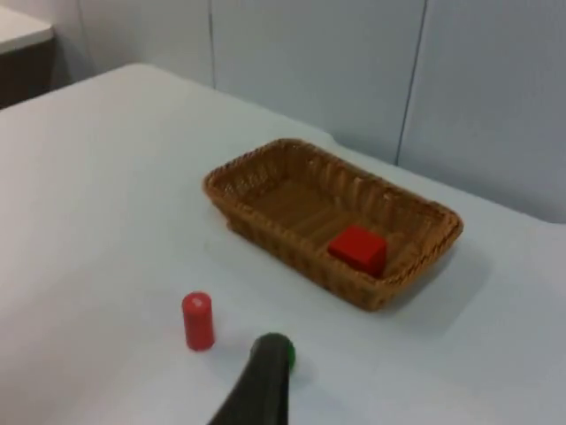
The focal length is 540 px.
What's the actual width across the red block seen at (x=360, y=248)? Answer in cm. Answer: roughly 6 cm
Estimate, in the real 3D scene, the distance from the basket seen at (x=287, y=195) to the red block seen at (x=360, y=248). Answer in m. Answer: roughly 0.20 m
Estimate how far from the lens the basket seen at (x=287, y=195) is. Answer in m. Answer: roughly 0.76 m
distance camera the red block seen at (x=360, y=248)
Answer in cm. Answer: roughly 59 cm
